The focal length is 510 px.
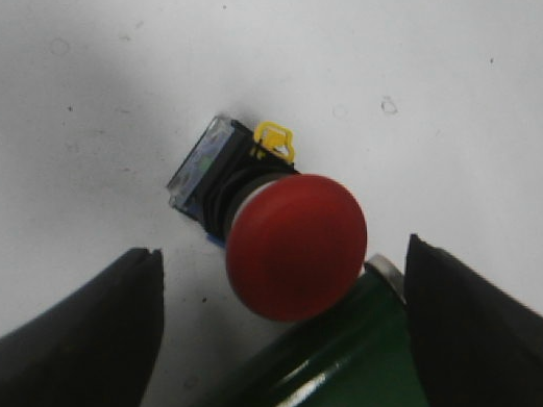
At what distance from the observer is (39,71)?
16.3cm

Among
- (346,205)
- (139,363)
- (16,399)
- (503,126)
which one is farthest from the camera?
(503,126)

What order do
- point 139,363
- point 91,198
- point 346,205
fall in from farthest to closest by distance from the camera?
point 91,198 > point 346,205 > point 139,363

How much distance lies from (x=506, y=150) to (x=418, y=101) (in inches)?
2.40

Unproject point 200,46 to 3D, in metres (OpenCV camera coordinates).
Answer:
(-0.025, -0.056, 0.179)

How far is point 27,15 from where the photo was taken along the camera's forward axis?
0.157 meters

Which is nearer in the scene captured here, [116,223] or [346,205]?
[346,205]

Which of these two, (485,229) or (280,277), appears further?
(485,229)

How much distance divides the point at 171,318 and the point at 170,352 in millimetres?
14

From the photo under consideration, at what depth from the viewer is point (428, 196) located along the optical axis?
0.237m

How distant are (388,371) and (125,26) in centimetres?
13.9

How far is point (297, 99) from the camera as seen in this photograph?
19.8cm

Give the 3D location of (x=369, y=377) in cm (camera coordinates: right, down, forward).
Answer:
(3.0, 5.2, 15.9)

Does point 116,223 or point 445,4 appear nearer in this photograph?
point 116,223

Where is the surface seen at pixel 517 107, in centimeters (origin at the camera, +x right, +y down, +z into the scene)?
(11.8, -4.6, 24.2)

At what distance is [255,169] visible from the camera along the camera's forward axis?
15.6 centimetres

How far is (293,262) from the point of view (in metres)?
0.129

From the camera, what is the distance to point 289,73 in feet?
0.635

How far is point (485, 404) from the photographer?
8.9cm

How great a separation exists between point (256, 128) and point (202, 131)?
21 mm

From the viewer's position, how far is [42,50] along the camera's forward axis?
16.1cm
